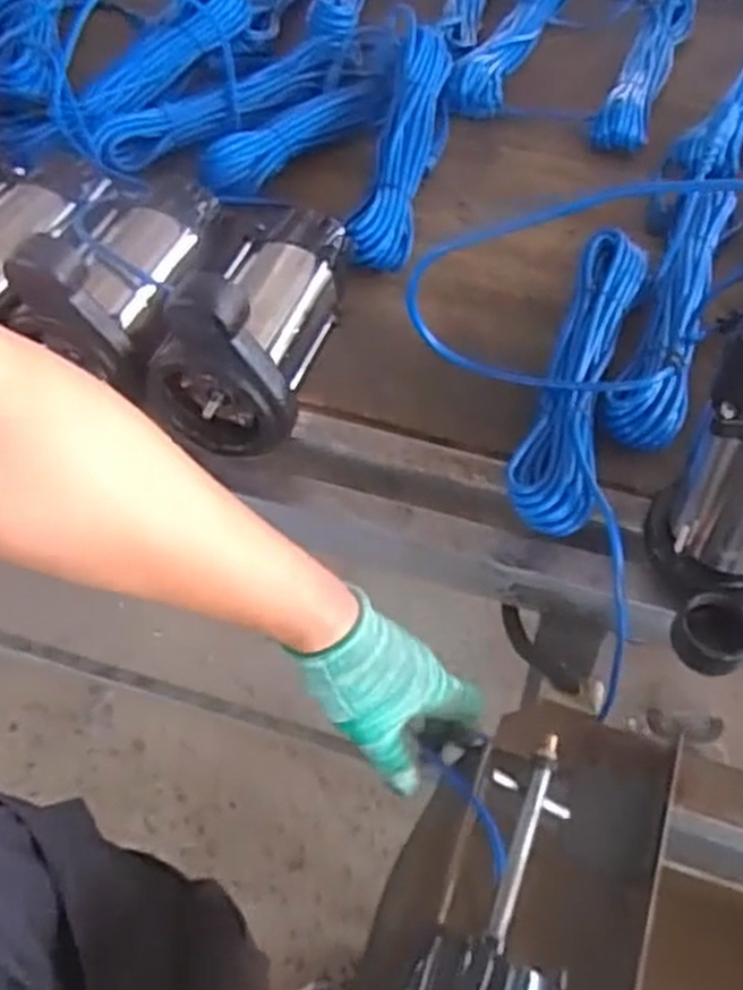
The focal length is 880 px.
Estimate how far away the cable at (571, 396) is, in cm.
79.1
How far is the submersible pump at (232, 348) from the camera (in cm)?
76.3
